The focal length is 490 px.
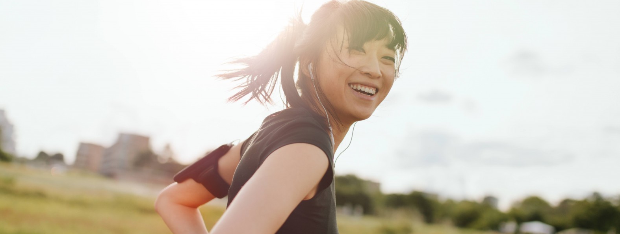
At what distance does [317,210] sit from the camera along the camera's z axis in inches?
40.3

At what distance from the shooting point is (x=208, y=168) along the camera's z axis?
4.96 ft

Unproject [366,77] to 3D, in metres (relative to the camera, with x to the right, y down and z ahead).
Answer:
(0.14, -0.10, 1.25)

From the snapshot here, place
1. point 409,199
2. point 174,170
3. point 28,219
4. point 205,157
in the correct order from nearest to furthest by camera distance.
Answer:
point 205,157 < point 28,219 < point 174,170 < point 409,199

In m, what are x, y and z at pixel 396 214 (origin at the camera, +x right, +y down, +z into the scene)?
(5.69, 6.40, 32.58)

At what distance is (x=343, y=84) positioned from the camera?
123 cm

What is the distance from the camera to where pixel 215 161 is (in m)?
1.52

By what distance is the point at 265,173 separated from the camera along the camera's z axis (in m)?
0.86

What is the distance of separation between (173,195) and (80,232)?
12.3m

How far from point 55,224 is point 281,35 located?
1322 centimetres

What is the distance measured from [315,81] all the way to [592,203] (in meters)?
53.2

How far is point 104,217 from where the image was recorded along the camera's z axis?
1573cm

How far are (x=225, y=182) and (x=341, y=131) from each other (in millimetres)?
436

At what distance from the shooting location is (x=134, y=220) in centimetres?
1664

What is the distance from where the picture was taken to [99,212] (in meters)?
17.0

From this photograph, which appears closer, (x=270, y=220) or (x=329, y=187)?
(x=270, y=220)

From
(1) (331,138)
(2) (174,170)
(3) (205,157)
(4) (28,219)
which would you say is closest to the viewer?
(1) (331,138)

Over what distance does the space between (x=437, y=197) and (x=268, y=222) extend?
61.5 m

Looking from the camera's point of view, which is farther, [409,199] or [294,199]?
[409,199]

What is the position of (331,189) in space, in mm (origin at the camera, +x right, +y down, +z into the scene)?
(47, 159, 1083)

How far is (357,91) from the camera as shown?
1.25 m

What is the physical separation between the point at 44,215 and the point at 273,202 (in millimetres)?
14959

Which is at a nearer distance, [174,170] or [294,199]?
[294,199]
